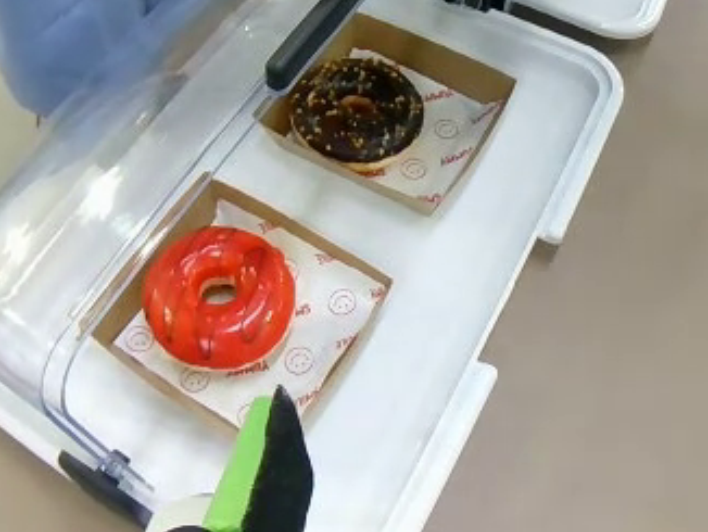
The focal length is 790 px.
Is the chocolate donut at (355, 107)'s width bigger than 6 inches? no
